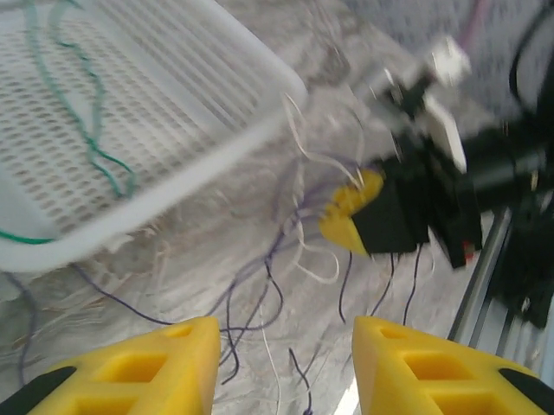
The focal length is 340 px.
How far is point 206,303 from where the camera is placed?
286 millimetres

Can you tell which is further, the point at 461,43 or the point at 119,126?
the point at 461,43

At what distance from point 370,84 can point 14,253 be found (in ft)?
0.69

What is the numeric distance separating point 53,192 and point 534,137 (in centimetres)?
36.0

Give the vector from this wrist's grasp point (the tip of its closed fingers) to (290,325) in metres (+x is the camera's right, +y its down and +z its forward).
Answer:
(0.007, 0.068, 0.205)

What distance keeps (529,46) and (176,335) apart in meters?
0.71

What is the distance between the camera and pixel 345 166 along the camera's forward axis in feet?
1.36

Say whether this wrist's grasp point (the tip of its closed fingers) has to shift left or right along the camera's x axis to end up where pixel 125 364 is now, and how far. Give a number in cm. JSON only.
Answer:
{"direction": "left", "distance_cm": 3.4}

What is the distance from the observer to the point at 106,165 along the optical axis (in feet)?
1.03

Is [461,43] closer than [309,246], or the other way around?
[309,246]

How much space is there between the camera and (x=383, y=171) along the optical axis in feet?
0.77

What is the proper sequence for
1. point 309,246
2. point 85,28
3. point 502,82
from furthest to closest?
1. point 502,82
2. point 85,28
3. point 309,246

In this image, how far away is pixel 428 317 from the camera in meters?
0.34

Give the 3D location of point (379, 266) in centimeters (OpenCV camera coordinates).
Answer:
(10.3, 6.2, 35.7)

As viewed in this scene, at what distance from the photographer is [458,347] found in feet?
0.23

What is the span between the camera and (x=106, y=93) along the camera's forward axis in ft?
1.16

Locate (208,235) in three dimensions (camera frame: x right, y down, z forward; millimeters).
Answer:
(-68, 26, 317)

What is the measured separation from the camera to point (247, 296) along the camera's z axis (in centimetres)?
30.0

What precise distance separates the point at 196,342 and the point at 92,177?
0.919ft

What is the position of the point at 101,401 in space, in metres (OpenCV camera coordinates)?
(-0.032, 0.034, 0.059)

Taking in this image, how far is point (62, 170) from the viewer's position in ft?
0.98

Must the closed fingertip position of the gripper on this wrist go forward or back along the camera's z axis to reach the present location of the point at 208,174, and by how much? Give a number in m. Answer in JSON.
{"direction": "forward", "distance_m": 0.133}

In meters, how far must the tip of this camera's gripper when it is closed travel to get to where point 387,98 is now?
0.15

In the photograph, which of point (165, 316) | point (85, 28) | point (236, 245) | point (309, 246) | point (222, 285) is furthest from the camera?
point (85, 28)

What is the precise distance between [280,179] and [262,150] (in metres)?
0.04

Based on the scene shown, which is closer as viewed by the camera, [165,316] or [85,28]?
[165,316]
